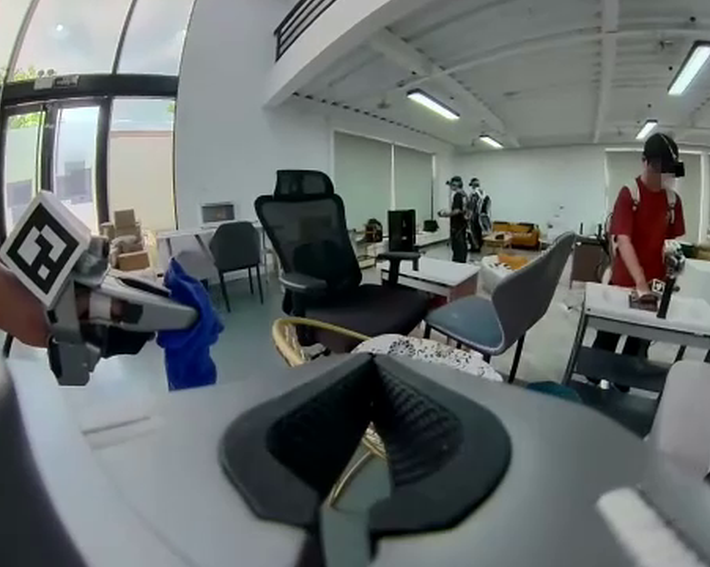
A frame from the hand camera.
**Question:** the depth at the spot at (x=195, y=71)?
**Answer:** About 1967mm.

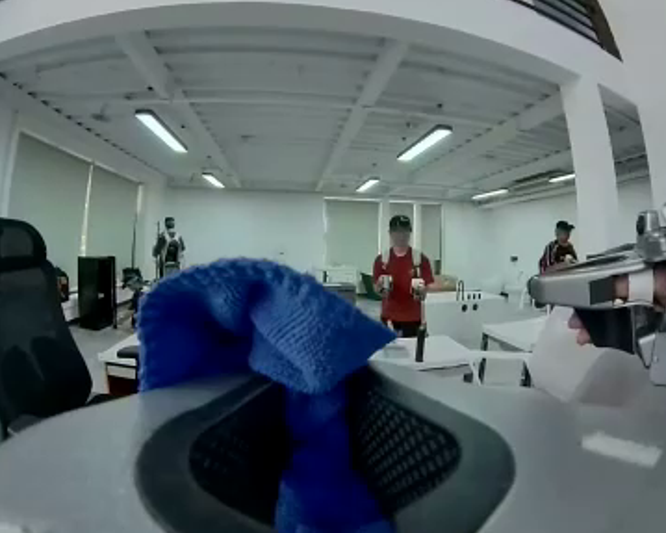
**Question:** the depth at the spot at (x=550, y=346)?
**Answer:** About 1043mm.

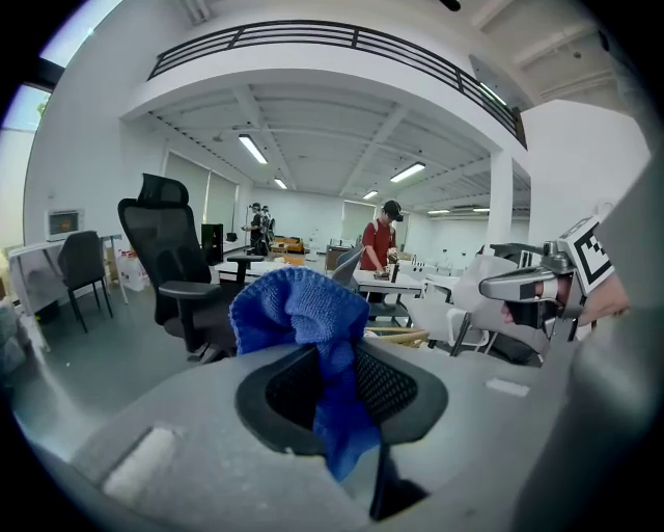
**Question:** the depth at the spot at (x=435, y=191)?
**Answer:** About 4069mm.

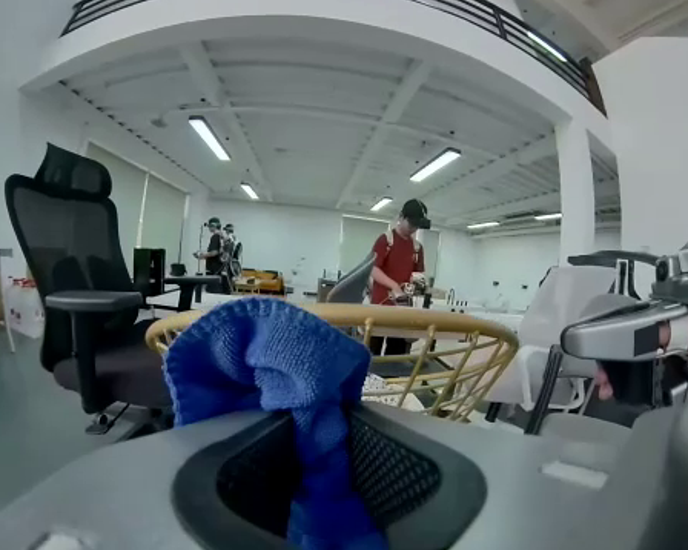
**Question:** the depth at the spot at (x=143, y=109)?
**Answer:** About 2011mm.

